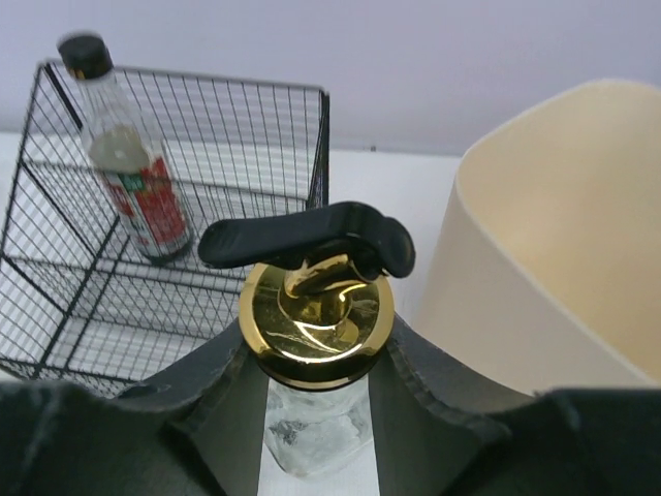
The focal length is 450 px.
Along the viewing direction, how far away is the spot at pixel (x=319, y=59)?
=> Approximately 56.9 centimeters.
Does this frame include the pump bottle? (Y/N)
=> Y.
